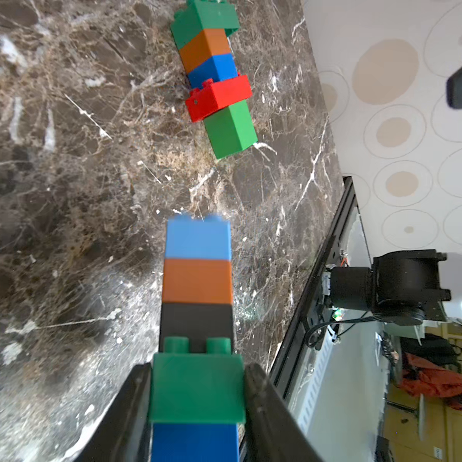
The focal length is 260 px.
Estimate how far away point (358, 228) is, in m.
0.63
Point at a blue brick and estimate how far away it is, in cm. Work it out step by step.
Position in the image: (182, 441)
Opposite edges: (152, 442), (238, 442)
Size in the image = 238 - 152 = 86 px
Physical size ≈ 2.9 cm
Distance = focal length × physical size / size in the image = 260 × 2.9 / 86 = 8.8 cm
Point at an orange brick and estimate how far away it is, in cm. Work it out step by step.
Position in the image: (210, 44)
Opposite edges: (181, 58), (226, 36)
Size in the image = √((226 - 181)² + (58 - 36)²) = 50 px
Physical size ≈ 4.3 cm
Distance = focal length × physical size / size in the image = 260 × 4.3 / 50 = 22.4 cm
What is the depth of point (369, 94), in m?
0.54
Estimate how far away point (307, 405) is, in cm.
36.1
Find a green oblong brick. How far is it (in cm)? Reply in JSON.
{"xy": [205, 15], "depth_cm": 21.3}
